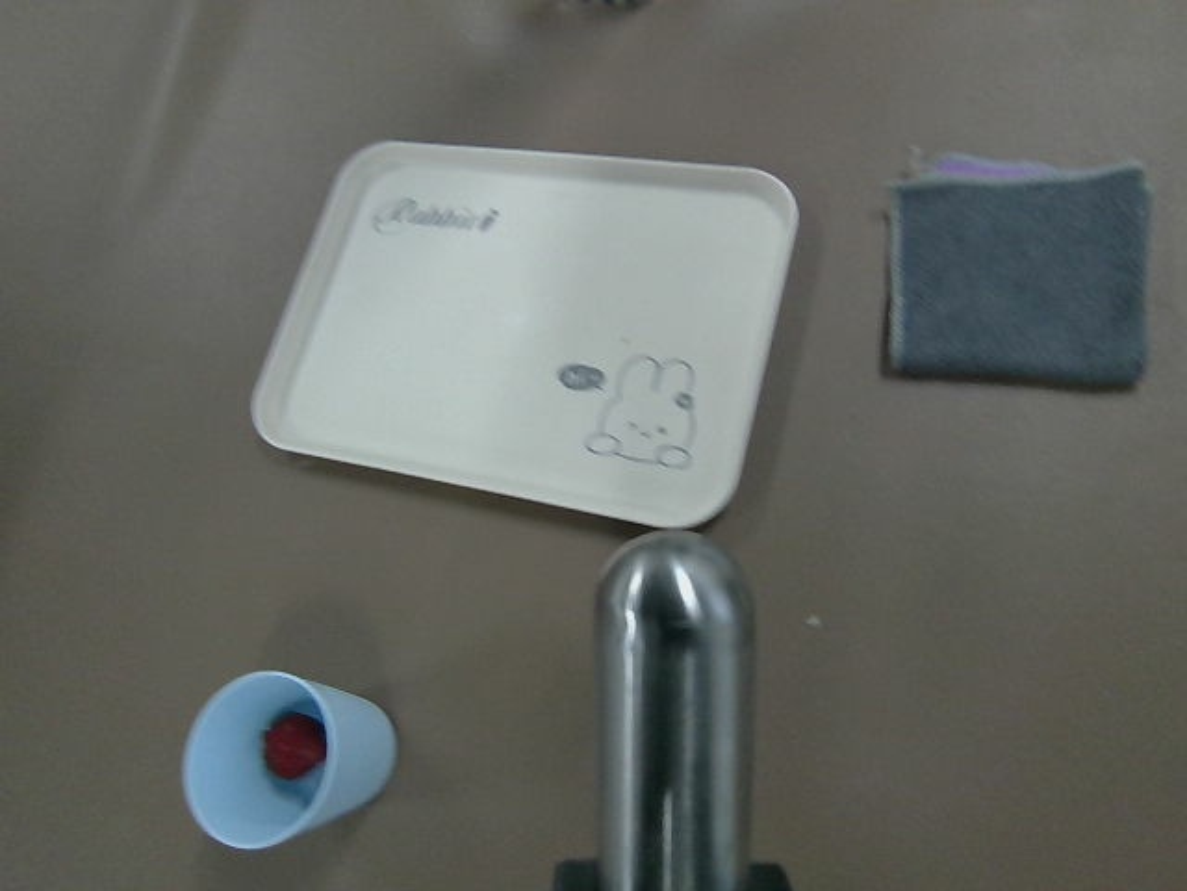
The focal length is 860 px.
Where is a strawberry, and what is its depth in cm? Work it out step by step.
Pixel: (293, 741)
Endpoints: (294, 713), (294, 778)
Span in the image = 778 - 713 = 65 px
True span: about 3.1 cm
Depth = focal length * true span / span in the image = 860 * 3.1 / 65 = 41.0 cm
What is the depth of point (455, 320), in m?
0.533
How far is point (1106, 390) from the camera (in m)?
0.428
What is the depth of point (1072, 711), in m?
0.390
